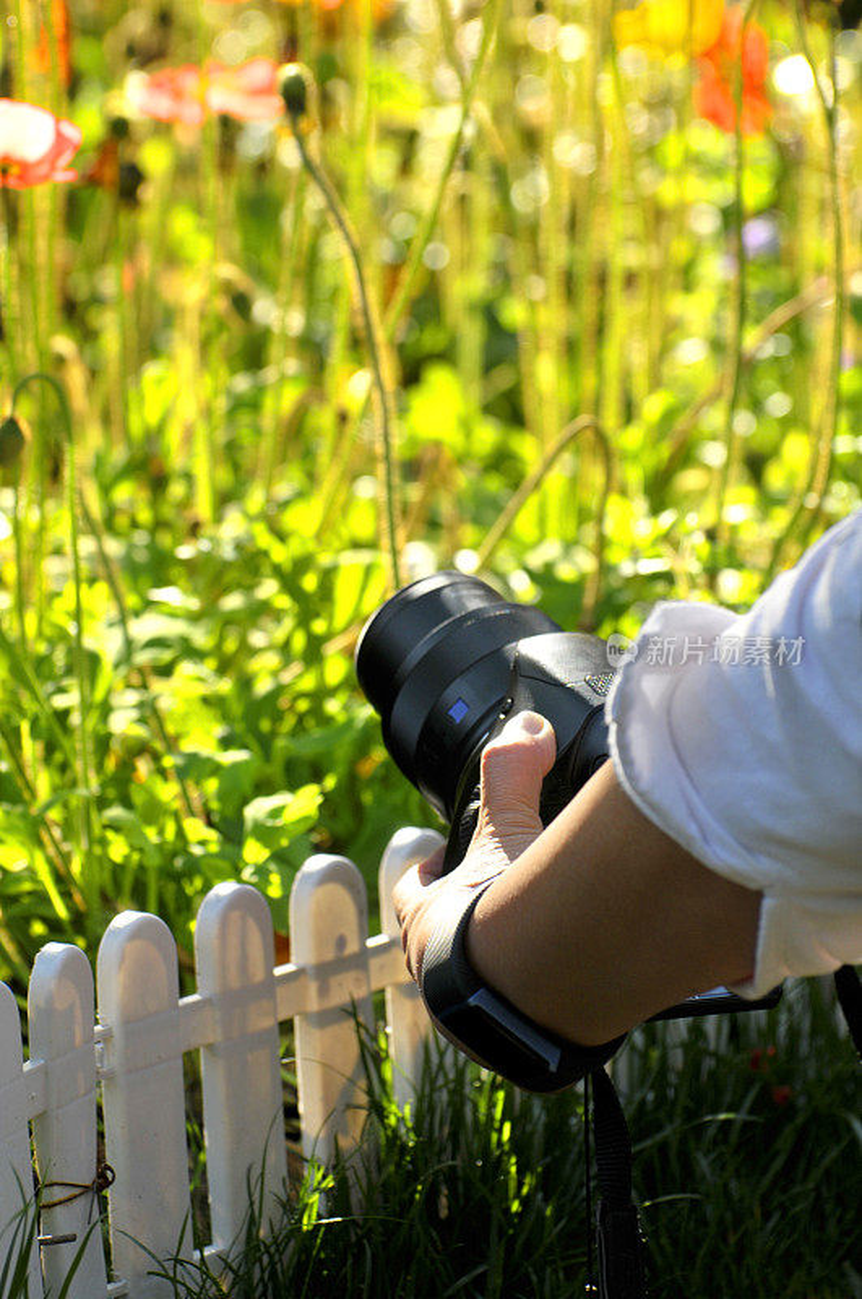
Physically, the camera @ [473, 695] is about 191 mm in length.
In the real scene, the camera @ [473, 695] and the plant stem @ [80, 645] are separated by 244 mm, point to point.
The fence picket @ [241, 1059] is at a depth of 942 mm.
